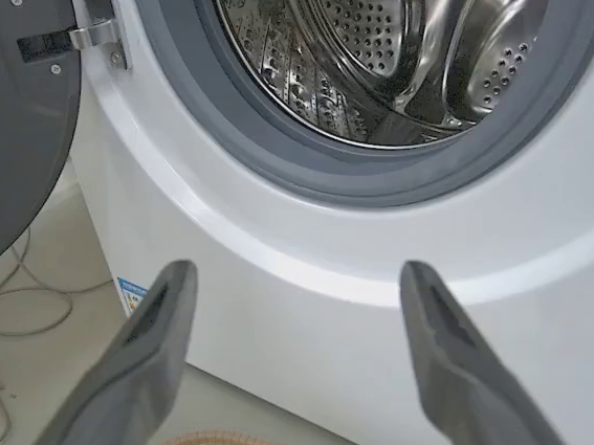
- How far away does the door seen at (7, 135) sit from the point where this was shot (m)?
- approximately 0.426 m
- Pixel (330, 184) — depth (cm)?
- approximately 40.5 cm
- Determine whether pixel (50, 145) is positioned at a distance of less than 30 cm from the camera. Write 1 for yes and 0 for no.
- 0
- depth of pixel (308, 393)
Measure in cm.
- approximately 53.6 cm
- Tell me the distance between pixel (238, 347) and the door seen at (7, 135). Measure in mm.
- approximately 305 mm
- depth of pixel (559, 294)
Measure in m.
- approximately 0.326 m
